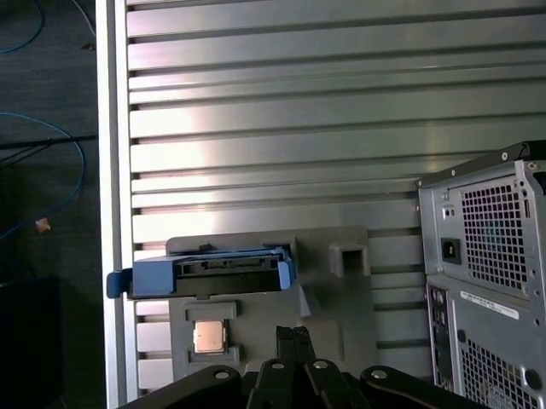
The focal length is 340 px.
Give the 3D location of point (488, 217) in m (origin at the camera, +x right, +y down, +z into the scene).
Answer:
(0.168, 0.007, 0.260)

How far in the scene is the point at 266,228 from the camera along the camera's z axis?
36.9cm

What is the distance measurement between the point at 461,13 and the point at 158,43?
0.346 m

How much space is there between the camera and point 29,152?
1242 mm

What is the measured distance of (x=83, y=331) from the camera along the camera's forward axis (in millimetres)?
1192

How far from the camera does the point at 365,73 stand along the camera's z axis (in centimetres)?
37.5

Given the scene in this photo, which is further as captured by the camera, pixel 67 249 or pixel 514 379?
pixel 67 249

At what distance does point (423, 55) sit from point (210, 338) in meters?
0.385

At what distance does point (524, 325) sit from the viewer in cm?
20.8

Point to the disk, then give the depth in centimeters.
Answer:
[205,273], 21.5 centimeters

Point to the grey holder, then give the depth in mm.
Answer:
[340, 297], 357 mm

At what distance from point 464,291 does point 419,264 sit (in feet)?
0.293

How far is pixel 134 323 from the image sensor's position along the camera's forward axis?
1.212 ft

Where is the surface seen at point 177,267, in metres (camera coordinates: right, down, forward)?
(-0.061, 0.038, 0.216)

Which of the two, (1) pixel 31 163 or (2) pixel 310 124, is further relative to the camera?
(1) pixel 31 163

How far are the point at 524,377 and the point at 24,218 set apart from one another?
1483 millimetres

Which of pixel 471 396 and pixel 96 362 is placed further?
pixel 96 362

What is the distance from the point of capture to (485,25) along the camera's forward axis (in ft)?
1.219

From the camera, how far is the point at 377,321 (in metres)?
0.359
